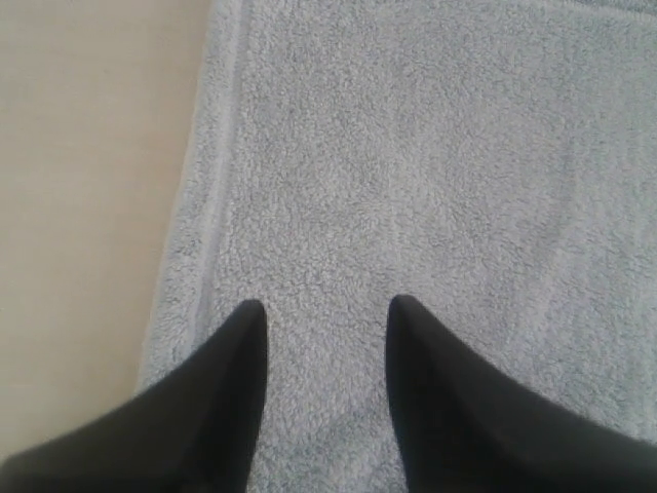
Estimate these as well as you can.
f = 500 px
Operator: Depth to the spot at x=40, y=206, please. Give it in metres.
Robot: It's about 0.229 m away.
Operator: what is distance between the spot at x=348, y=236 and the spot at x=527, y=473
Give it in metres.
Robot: I get 0.167 m.
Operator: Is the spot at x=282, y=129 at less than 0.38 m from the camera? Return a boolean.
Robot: true
